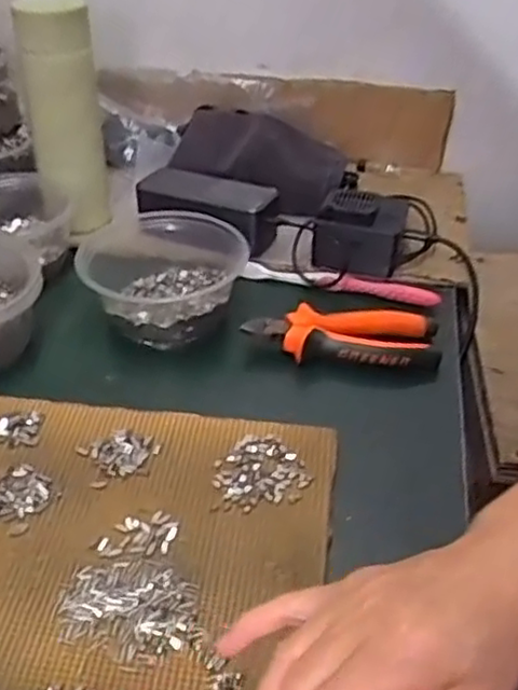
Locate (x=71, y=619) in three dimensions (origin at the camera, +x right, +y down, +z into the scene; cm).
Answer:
(-10.4, 15.2, 38.4)

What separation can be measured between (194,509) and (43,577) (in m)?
0.10

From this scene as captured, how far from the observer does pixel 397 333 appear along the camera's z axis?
1.933 ft

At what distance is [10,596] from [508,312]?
483 mm

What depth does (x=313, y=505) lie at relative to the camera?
45.0 cm

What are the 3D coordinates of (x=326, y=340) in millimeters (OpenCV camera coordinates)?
(51, -3, 563)

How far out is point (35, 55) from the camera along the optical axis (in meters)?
0.63

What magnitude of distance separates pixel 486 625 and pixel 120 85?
727 millimetres

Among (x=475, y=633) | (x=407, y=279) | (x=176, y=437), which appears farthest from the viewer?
(x=407, y=279)

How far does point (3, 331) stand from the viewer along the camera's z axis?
545mm

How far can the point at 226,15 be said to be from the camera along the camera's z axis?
1.21m

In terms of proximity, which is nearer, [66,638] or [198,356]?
[66,638]

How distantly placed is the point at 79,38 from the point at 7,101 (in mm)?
147

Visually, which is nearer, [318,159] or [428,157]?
[318,159]

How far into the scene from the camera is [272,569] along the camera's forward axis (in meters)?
0.41

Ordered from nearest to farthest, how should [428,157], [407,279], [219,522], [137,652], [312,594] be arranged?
[312,594]
[137,652]
[219,522]
[407,279]
[428,157]

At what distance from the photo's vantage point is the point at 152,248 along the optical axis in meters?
0.70

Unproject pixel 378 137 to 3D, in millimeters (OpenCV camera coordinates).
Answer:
(133, -230, 854)

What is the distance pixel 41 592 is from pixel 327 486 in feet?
0.62

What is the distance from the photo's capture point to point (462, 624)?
0.28m

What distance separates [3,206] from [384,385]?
1.288 ft

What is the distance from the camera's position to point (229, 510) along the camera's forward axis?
0.45 m

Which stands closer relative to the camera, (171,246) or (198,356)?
(198,356)
